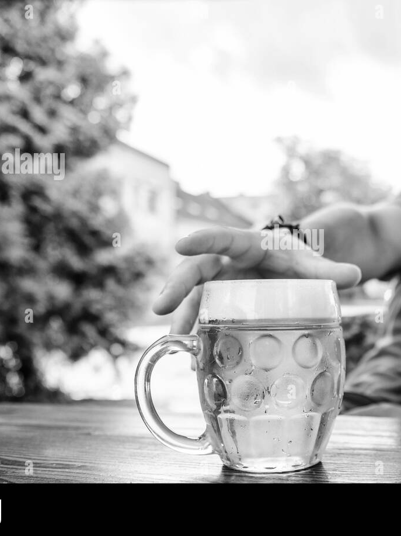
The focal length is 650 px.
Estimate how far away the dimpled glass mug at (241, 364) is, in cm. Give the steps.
Opposite edges: (134, 376), (344, 376)
Real size: about 16.3 cm
Apparent size = 344 - 134 = 210 px
Depth = focal length * real size / apparent size = 650 * 16.3 / 210 = 50.5 cm
